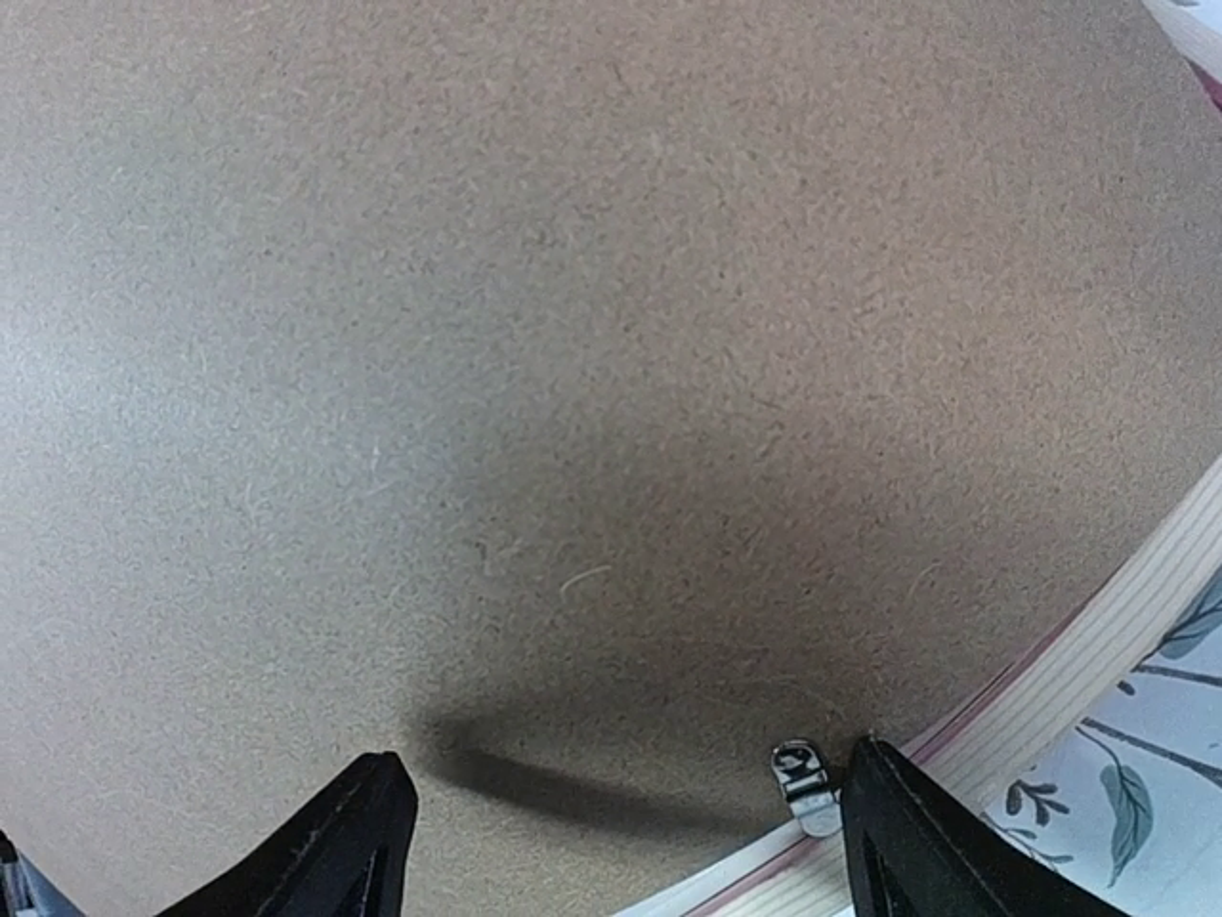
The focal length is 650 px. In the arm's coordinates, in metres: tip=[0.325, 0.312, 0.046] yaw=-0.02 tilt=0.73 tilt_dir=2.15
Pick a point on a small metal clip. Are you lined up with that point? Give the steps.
Small metal clip: pixel (808, 784)
Going straight down, the gripper lands at: (645, 772)
Gap right in the image ~ 0.025 m
Gap up in the image ~ -0.004 m
Image right, in the arm's axes = (cos(yaw), sin(yaw)) = (cos(-0.02), sin(-0.02)) = (1.000, -0.020)
Image up, in the arm's axes = (-sin(yaw), cos(yaw)) = (0.020, 1.000)
Move = gap right * image right + gap up * image up = 0.025 * (1.000, -0.020) + (-0.004) * (0.020, 1.000) = (0.025, -0.005) m
Goal = tip + move = (0.325, 0.312) + (0.025, -0.005) = (0.350, 0.307) m
Distance to move = sqrt(0.025**2 + (-0.005)**2) = 0.025 m
Lined up (within 0.02 m)? 0.025 >= 0.02, so no
